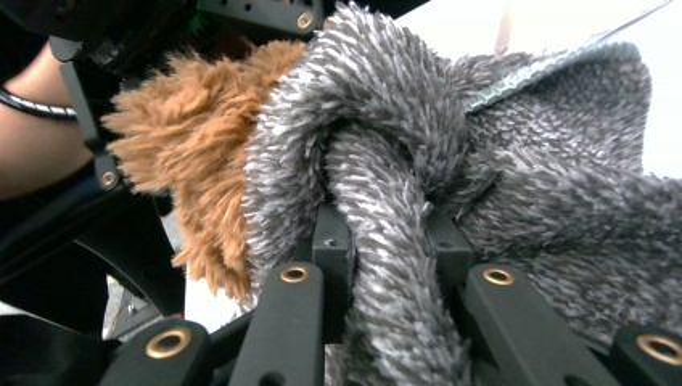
more distant: point (52,312) or point (507,238) - point (52,312)
nearer to lens (point (44,251) / point (531,195)) - point (531,195)
the grey knit near (386,242) distance to camera - 76 millimeters
deeper object, point (262,201) vs point (435,353) - point (262,201)
camera range to point (359,222) - 81 millimeters
